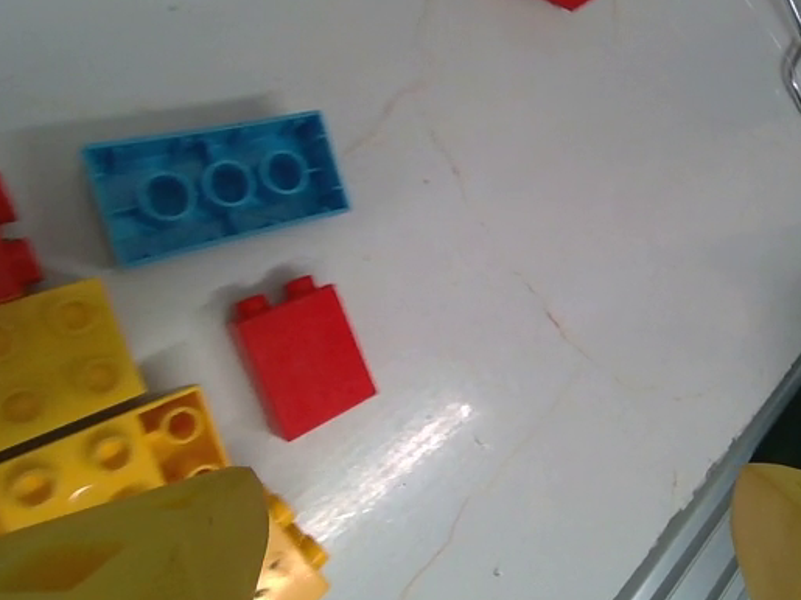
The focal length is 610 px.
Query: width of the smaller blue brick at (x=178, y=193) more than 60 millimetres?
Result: No.
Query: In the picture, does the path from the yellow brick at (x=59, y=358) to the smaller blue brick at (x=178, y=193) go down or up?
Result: Up.
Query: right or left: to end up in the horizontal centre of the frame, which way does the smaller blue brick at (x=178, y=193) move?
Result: Right.
